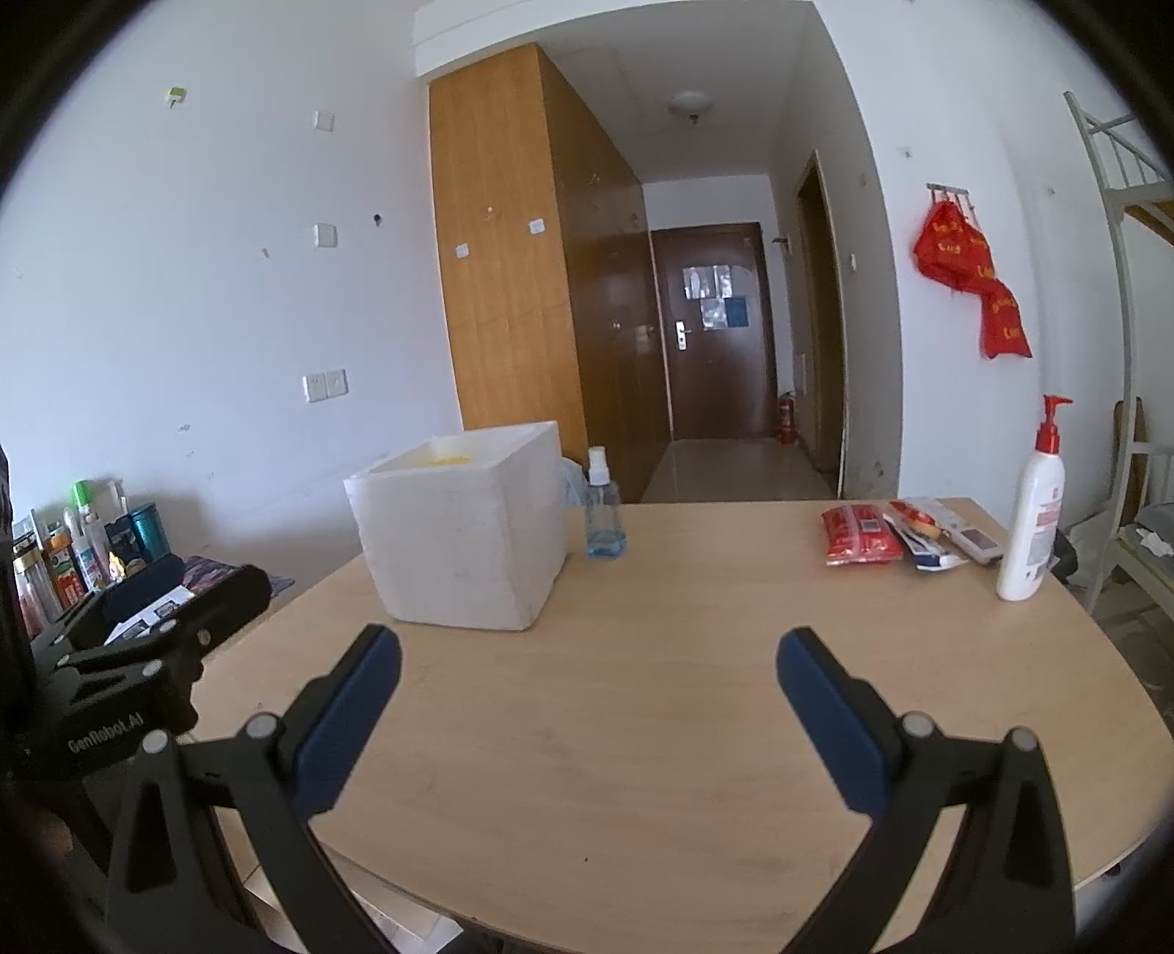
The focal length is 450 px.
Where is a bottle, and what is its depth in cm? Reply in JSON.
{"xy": [605, 531], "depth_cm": 51.1}
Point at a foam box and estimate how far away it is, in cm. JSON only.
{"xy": [462, 525], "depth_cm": 36.4}
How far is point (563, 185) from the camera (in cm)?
155.6
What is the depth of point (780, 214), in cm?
299.4
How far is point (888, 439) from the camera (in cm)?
147.9
